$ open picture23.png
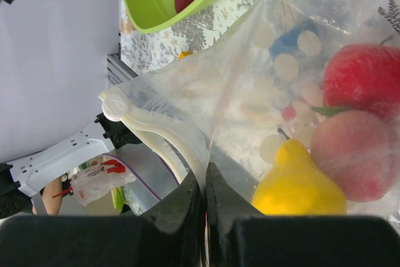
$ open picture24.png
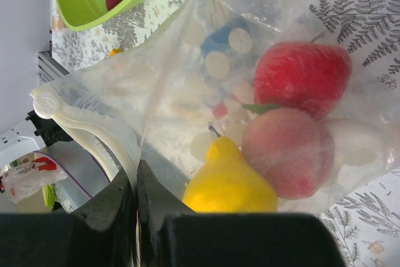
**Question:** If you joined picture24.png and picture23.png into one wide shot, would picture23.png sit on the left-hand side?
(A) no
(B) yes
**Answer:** B

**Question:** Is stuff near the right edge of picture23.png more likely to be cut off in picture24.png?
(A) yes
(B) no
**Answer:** B

